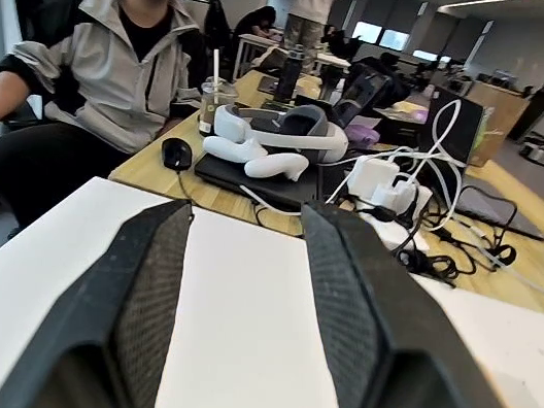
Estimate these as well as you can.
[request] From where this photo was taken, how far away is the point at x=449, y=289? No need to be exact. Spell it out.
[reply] Fifty centimetres.
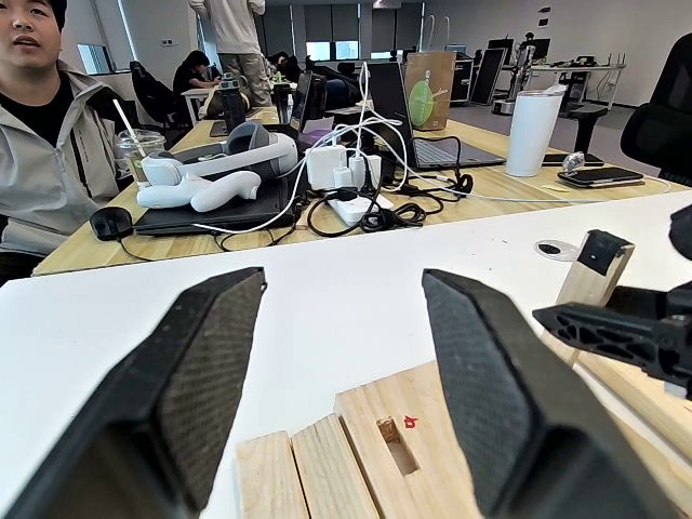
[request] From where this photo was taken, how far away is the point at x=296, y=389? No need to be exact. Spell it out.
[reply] Twenty-eight centimetres.
